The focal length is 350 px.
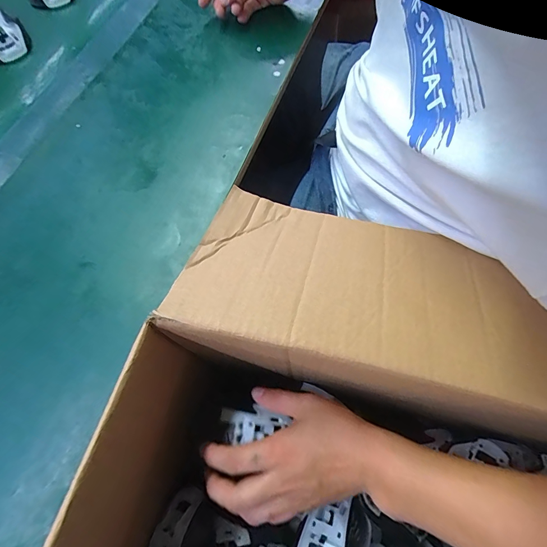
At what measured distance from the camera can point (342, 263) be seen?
0.33m

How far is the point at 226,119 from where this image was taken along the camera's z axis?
46.1 cm

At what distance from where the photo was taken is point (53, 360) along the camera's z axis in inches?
14.02

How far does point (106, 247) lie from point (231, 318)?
7.40 inches

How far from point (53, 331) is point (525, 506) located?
41.6 cm

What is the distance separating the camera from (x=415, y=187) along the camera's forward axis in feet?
1.08

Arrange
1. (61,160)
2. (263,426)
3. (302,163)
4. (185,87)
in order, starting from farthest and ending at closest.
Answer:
(302,163), (185,87), (61,160), (263,426)

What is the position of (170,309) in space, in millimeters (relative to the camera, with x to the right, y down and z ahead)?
(-81, 27, 289)

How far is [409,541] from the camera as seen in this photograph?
413mm

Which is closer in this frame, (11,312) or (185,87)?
(11,312)

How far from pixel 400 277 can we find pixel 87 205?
13.77 inches

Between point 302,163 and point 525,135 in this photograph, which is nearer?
point 525,135

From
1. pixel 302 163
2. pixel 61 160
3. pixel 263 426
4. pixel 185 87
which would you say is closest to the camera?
pixel 263 426

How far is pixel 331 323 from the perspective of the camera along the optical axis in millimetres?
281

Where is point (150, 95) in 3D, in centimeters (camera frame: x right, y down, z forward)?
(-16.4, -24.2, 46.4)

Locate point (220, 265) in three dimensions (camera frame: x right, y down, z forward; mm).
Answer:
(-48, -10, 329)

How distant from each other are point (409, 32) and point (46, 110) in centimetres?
45.1

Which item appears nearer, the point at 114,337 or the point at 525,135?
the point at 525,135

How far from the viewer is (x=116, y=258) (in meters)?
0.38

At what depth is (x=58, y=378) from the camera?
0.35 metres

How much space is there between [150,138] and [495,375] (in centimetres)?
44.3

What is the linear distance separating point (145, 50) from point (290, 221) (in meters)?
0.35

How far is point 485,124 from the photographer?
0.20m
